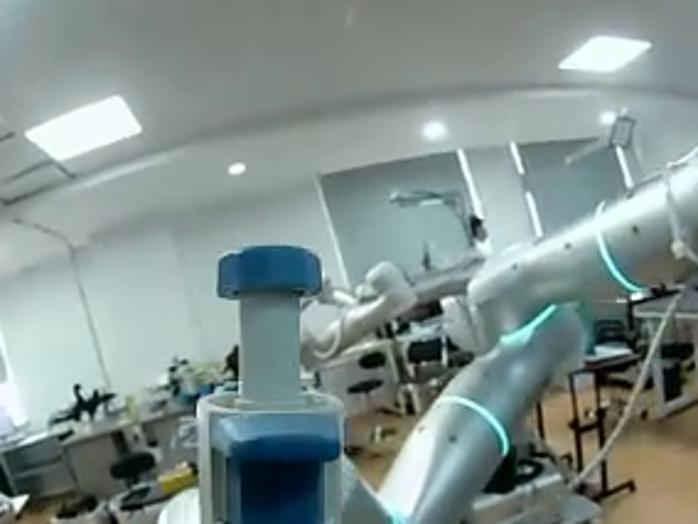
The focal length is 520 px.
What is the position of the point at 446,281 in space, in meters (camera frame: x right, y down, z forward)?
(0.384, 0.067, 2.056)

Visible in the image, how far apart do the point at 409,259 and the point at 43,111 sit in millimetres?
3885

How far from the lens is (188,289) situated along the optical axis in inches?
195.70

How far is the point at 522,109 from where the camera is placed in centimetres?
450.0

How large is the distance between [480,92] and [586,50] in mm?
977

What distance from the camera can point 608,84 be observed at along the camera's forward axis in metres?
4.289

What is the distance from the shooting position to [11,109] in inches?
85.82

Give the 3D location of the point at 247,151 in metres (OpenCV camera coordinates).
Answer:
(-0.756, -0.885, 3.978)

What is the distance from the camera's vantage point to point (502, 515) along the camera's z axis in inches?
73.67

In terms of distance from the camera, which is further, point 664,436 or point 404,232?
point 404,232

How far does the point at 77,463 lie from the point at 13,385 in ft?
6.218

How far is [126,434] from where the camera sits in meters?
3.606

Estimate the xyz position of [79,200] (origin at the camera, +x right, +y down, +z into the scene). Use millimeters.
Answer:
(-2010, -571, 3637)

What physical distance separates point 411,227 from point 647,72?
299.1 cm

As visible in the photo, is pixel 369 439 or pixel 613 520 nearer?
pixel 613 520

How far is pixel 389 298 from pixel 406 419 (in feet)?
10.879

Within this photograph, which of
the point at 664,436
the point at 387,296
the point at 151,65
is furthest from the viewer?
the point at 664,436

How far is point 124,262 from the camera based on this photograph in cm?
490.5

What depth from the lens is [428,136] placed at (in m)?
4.896

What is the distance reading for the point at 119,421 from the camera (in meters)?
3.732

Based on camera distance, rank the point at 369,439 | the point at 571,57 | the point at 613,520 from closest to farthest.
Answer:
the point at 613,520 → the point at 571,57 → the point at 369,439

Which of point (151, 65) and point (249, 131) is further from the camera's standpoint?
point (249, 131)

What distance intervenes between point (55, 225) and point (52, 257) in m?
1.030
